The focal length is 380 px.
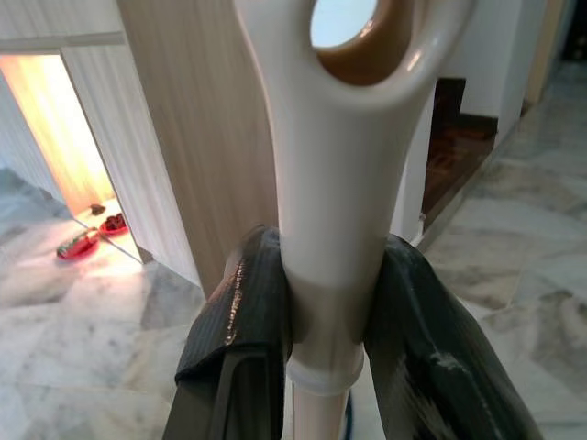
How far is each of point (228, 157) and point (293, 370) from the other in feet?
3.27

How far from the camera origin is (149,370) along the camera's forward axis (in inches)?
38.14

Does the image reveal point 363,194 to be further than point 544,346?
No

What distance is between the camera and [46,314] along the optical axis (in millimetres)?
1184

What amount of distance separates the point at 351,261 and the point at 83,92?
1.18 metres

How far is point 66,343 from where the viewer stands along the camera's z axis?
3.525 ft

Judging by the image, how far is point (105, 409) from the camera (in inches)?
35.07

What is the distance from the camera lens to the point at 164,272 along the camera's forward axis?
4.307 feet

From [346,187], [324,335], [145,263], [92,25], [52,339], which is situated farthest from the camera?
[145,263]

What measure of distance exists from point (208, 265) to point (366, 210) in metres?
1.09

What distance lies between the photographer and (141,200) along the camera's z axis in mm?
1110

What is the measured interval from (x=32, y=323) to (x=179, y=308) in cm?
46.0

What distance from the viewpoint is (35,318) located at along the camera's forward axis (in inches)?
46.32

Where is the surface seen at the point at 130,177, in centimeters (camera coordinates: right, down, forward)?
(-47.5, -12.4, 107.9)

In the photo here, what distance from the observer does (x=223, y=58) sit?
3.126 feet

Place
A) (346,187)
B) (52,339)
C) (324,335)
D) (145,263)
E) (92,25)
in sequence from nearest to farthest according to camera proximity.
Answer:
1. (346,187)
2. (324,335)
3. (92,25)
4. (52,339)
5. (145,263)

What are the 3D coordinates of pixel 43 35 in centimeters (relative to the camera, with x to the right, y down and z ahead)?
(-69.2, -51.1, 102.7)

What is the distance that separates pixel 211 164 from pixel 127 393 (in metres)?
0.62

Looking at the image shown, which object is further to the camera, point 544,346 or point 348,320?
point 544,346

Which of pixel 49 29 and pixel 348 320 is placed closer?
pixel 348 320

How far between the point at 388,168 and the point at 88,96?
3.778 ft

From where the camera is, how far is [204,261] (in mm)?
1094

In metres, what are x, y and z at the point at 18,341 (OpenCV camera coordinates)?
(-0.812, 0.358, 1.098)
